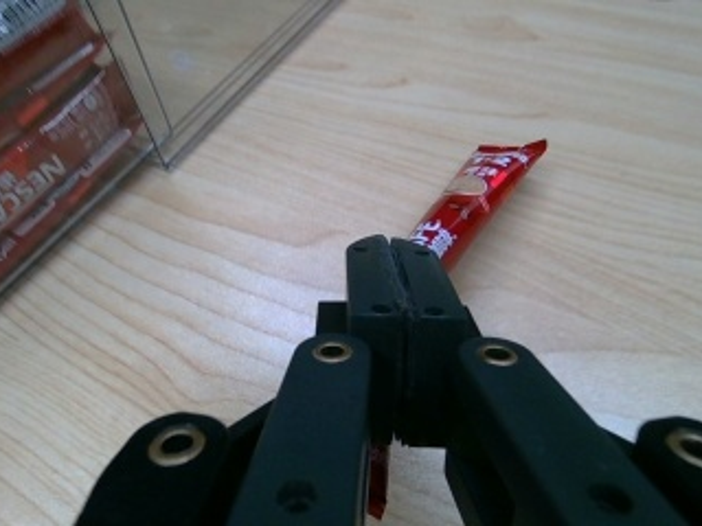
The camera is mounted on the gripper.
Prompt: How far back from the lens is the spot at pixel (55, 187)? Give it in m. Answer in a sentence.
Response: The distance from the camera to the spot at pixel (55, 187) is 0.160 m.

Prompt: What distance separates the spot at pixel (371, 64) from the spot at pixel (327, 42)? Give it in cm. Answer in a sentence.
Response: The straight-line distance between the spot at pixel (371, 64) and the spot at pixel (327, 42) is 3.2 cm.

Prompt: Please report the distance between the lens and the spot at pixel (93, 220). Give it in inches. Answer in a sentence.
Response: The estimated depth of the spot at pixel (93, 220) from the camera is 7.0 in.

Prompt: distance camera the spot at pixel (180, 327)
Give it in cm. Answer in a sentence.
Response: From where the picture was taken, the spot at pixel (180, 327) is about 15.0 cm away.

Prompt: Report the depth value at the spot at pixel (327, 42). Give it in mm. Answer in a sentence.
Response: Along the camera's viewing axis, the spot at pixel (327, 42) is 247 mm out.

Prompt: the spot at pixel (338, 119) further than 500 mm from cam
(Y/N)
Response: N

